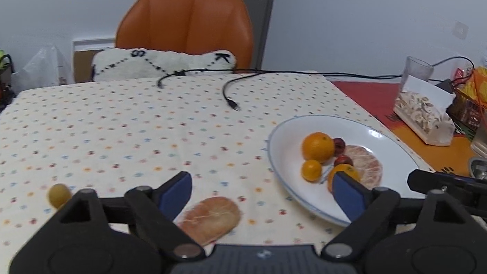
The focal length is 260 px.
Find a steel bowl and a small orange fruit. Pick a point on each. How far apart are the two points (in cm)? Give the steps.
Steel bowl: at (481, 169), depth ≈ 32.4 cm
Small orange fruit: at (317, 147), depth ≈ 31.8 cm
Gap across the image ≈ 31.5 cm
Depth gap = 32.4 − 31.8 = 0.6 cm
Straight-line distance = √(gap across the image² + depth gap²) = √(31.5² + 0.6²) = 31.5 cm
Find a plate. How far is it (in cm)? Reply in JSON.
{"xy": [286, 138], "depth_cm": 33.4}
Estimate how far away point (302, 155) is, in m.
0.335
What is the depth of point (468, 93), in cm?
61.1
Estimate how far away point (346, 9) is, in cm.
116.8
